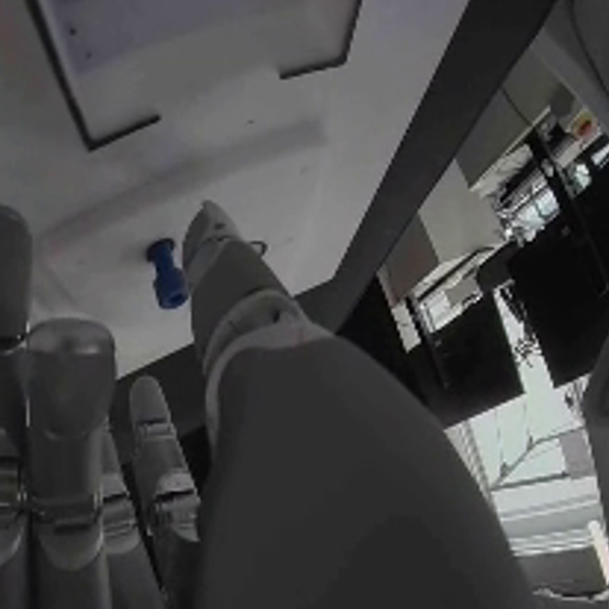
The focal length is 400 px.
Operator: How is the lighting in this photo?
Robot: Dim, with brighter areas in the background
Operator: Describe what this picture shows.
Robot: A grey robotic hand is held near a small blue object on a pale surface with black line markings, with a cluttered room in the background.
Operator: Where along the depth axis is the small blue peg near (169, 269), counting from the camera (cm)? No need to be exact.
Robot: 15
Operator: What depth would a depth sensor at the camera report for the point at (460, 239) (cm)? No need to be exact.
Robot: 157
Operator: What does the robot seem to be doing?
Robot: Reaching for a small object
